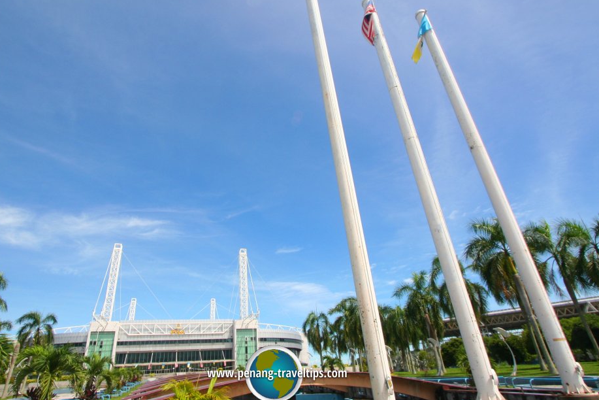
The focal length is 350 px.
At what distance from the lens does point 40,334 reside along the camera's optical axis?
2032 inches

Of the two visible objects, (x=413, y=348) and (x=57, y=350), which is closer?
(x=57, y=350)

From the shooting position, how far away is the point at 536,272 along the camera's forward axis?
13212 millimetres

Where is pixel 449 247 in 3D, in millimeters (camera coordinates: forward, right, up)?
(13425, 5385, -1686)

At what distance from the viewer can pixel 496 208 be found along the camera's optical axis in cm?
1411

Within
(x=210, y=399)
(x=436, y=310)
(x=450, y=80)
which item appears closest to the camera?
(x=210, y=399)

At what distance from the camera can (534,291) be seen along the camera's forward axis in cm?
1297

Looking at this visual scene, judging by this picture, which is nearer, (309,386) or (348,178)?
(348,178)

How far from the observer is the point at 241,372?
33.7 meters

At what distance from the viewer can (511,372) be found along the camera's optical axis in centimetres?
4168

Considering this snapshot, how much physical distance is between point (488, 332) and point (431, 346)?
3913cm

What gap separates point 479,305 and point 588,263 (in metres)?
13.6

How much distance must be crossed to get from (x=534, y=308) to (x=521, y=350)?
5602 cm

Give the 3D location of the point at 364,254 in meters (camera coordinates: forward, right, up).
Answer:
(11.04, 1.95, -1.63)

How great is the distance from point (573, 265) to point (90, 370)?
38.7m

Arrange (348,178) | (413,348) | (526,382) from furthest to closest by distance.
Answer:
1. (413,348)
2. (526,382)
3. (348,178)

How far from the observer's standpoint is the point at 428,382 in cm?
2474

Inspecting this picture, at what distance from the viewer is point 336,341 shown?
58.9 meters

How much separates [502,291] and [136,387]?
4876 cm

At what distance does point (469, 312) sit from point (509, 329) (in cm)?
8322

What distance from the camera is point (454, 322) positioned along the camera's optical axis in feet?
201

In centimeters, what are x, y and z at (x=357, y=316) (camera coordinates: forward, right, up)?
(5045, 788, -1605)

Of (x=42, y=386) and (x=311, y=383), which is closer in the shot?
(x=42, y=386)
